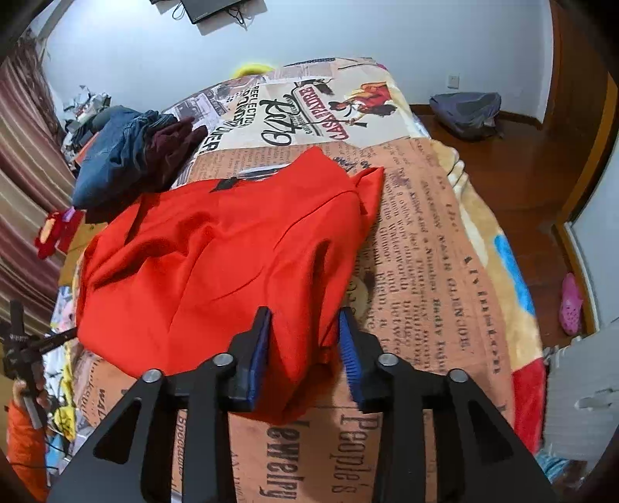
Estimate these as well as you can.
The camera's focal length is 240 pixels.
Q1. Which of point (x=223, y=223) or point (x=289, y=136) is the shorter distance from the camera?
A1. point (x=223, y=223)

Q2. Which of point (x=350, y=91) or point (x=141, y=212) is the shorter distance from the camera?
A2. point (x=141, y=212)

Q3. Which of point (x=401, y=66) or point (x=308, y=89) is the shorter distance from the camera?
A3. point (x=308, y=89)

Q4. Estimate the distance from the camera to point (x=291, y=58). (Unit: millimeters) Leave out the unit.
A4. 1023

Q5. Distance from point (x=141, y=212) to point (x=289, y=136)? (Unit: millimeters) Leave out the unit.
A5. 291

Q6. Not the pixel distance, the real one: how far is point (x=401, y=66) from point (x=350, y=91)? (Unit: millimeters) Leave out the unit.
A6. 960

